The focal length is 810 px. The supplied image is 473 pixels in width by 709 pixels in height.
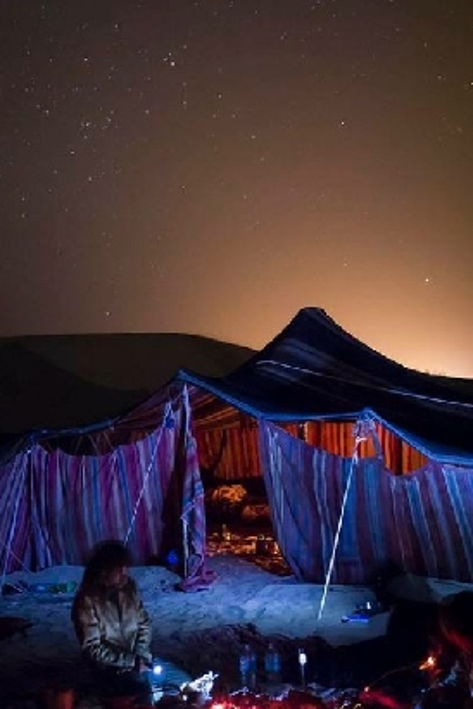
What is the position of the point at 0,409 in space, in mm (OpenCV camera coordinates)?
(-7413, 1742, 25463)

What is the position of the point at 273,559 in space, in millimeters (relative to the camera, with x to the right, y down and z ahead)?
(464, 2572, 10130)

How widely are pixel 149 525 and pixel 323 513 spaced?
7.75 ft

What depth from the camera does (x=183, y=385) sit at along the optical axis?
27.2ft

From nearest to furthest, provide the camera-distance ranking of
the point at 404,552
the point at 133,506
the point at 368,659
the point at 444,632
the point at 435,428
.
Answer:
1. the point at 444,632
2. the point at 368,659
3. the point at 435,428
4. the point at 404,552
5. the point at 133,506

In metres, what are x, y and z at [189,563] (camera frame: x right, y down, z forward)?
(-0.52, 2.29, 8.88)

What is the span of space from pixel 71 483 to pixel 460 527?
470 cm

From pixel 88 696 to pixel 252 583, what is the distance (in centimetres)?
398

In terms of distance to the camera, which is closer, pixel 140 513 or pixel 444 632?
pixel 444 632

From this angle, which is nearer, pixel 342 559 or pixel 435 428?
pixel 435 428

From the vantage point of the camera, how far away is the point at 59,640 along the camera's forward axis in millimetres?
6891

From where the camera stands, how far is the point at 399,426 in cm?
687

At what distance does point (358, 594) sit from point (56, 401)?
20010 millimetres

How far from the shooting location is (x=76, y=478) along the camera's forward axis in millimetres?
9950

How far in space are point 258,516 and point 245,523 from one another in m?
0.21

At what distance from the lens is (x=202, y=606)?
313 inches

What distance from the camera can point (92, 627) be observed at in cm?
483

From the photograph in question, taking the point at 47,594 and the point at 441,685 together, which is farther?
the point at 47,594

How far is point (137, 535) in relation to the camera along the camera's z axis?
9.90 meters

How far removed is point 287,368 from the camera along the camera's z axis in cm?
874

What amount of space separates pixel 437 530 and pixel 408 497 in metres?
0.42

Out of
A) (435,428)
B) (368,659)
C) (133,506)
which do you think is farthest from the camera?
(133,506)

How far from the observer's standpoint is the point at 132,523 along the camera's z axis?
30.5 feet
